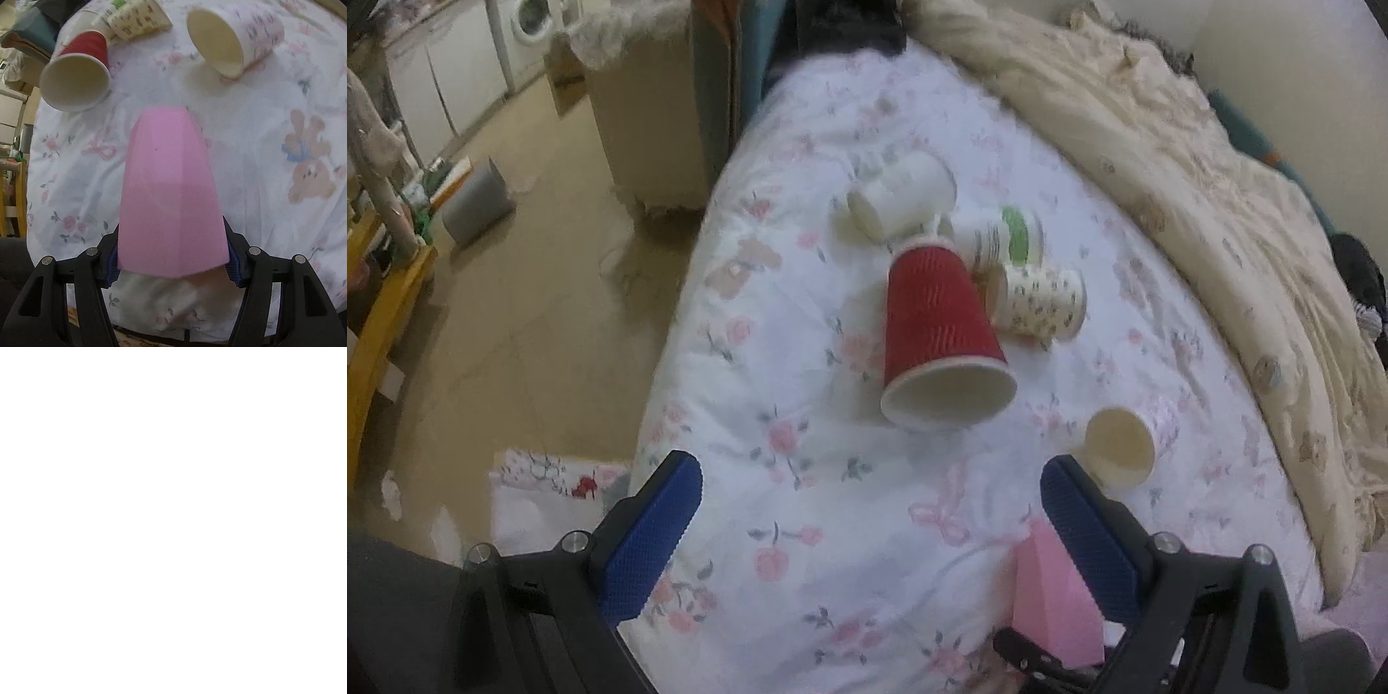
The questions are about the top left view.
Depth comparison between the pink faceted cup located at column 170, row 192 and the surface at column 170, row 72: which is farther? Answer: The surface at column 170, row 72.
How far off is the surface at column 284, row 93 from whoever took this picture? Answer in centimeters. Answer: 11.2 cm.
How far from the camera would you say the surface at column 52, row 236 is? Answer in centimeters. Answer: 16.1 cm from the camera.
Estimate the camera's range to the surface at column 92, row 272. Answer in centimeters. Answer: That's 6.0 cm.
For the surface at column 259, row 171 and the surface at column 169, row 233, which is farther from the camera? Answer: The more distant is the surface at column 259, row 171.
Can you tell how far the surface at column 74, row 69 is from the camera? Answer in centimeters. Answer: Looks like 12.7 cm.
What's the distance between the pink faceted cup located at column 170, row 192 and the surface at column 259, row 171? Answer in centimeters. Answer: I get 7.6 cm.
